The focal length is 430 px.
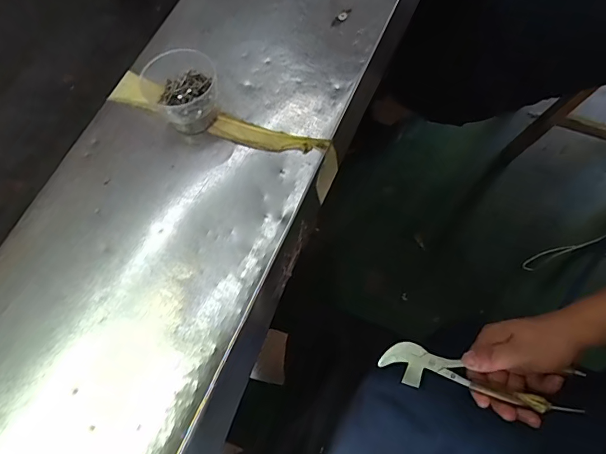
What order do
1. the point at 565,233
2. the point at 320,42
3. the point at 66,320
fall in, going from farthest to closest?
the point at 565,233 → the point at 320,42 → the point at 66,320

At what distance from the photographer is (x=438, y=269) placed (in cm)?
100.3

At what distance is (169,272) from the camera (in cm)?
34.7

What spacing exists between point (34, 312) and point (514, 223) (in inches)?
43.95

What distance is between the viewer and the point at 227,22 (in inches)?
17.60

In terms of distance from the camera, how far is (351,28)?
43.6 centimetres

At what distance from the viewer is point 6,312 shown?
34.0 cm

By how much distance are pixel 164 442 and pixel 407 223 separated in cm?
99.6

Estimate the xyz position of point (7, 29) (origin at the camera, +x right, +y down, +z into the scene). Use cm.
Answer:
(-36.3, -24.3, 52.6)

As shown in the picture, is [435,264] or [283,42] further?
[435,264]

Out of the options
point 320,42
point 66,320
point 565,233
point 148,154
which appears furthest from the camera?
point 565,233

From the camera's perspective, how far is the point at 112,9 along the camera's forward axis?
52.3 cm

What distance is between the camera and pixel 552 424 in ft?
1.36

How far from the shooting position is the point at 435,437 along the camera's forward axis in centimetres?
44.9

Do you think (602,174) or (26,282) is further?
(602,174)

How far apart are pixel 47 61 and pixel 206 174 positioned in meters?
0.29

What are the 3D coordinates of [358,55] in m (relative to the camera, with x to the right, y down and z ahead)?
(0.054, -0.167, 0.415)

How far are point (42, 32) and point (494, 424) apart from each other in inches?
26.51

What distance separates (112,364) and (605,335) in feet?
1.45

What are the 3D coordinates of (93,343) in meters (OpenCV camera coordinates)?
(-0.162, 0.090, 0.331)

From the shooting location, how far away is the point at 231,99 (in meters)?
0.41

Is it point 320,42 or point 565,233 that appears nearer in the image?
point 320,42

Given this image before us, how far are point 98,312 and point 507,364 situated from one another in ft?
1.24
